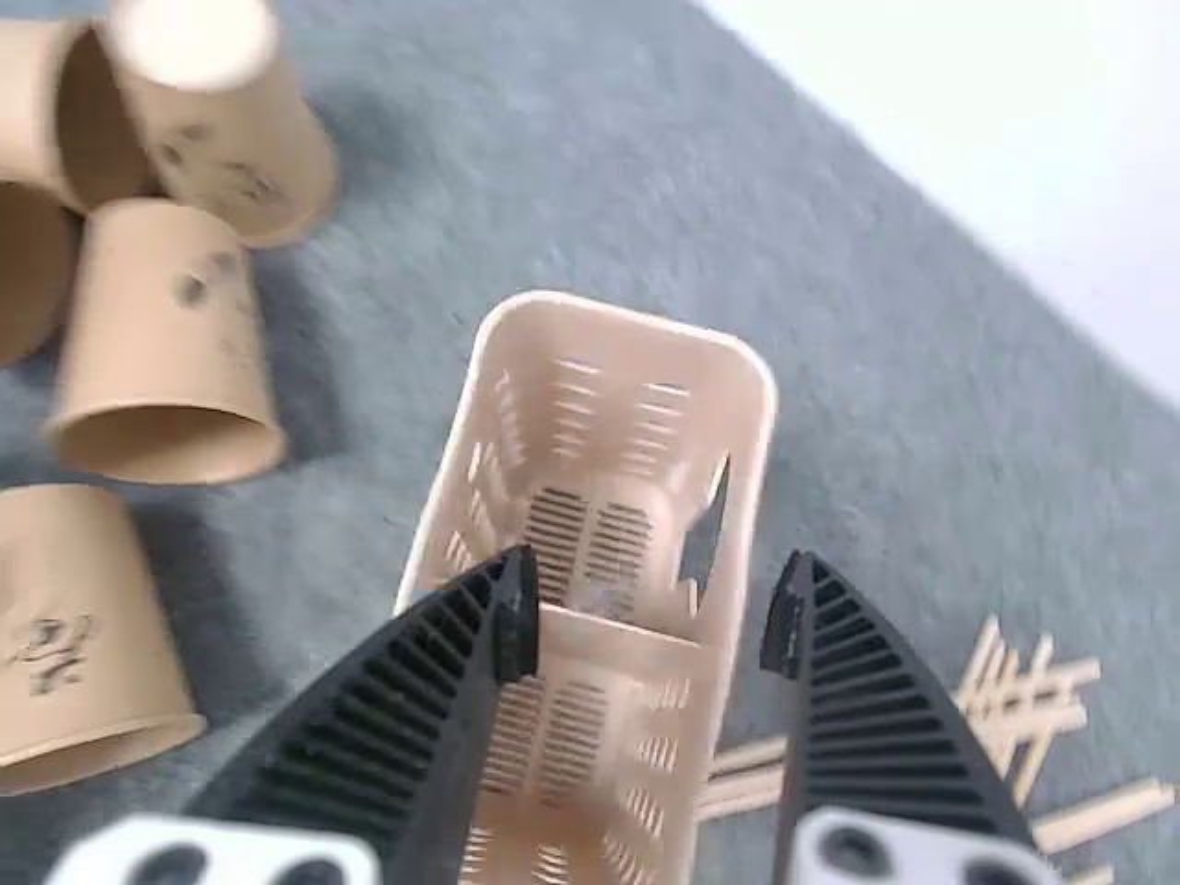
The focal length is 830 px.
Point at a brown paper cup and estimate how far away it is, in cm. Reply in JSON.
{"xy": [187, 354], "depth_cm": 30.8}
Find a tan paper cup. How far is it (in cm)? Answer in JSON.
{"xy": [39, 240], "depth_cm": 35.1}
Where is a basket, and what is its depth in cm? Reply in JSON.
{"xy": [576, 775], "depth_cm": 32.3}
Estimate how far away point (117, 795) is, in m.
0.307
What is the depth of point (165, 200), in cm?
37.4
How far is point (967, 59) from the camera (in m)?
0.375
